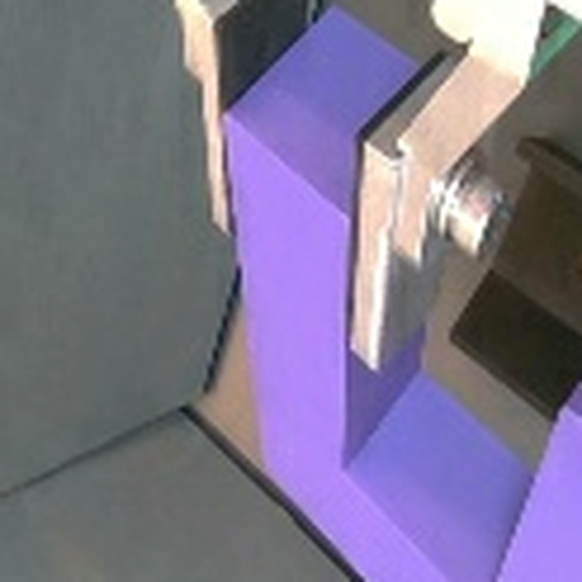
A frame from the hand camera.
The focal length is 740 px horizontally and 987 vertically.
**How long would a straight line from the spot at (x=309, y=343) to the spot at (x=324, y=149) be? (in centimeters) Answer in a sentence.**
The spot at (x=309, y=343) and the spot at (x=324, y=149) sit about 3.5 cm from each other.

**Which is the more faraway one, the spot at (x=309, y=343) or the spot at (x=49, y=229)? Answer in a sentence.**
For the spot at (x=309, y=343) versus the spot at (x=49, y=229), the deeper object is the spot at (x=49, y=229).

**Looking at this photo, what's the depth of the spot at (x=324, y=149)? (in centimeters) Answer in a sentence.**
The range from the camera to the spot at (x=324, y=149) is 13.2 cm.

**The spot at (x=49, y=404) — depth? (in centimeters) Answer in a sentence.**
By my estimate, the spot at (x=49, y=404) is 50.0 cm from the camera.

